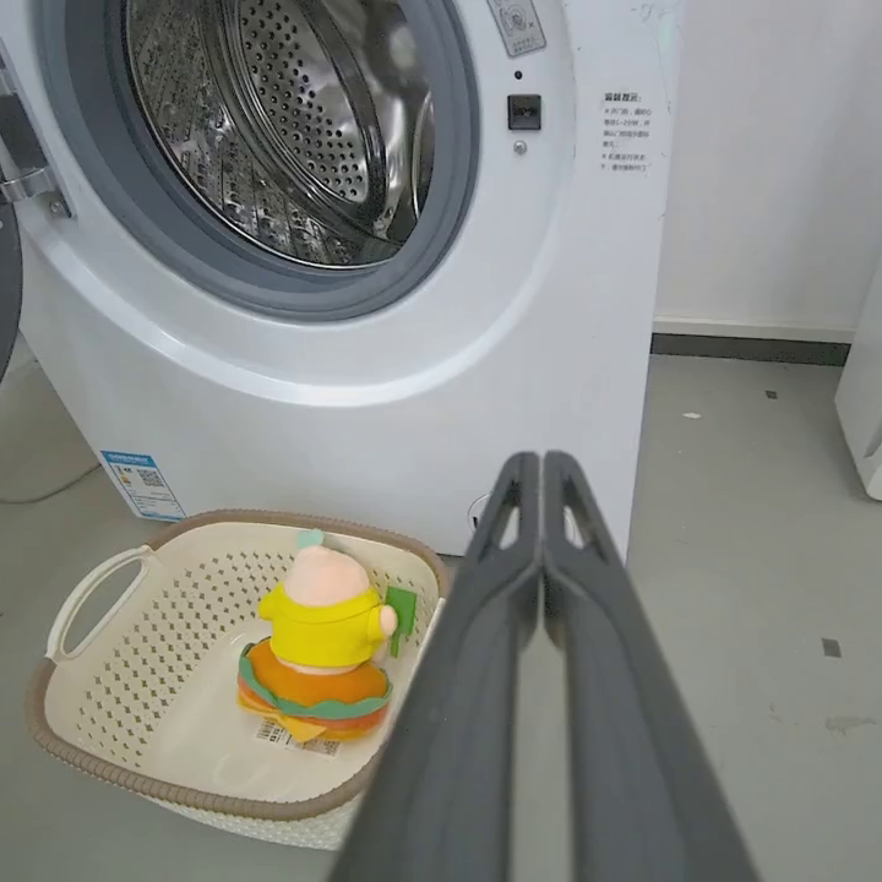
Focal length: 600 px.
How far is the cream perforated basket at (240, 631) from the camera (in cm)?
47.5
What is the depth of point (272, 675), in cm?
52.2
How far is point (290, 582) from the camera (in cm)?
53.2
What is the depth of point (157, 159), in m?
0.532
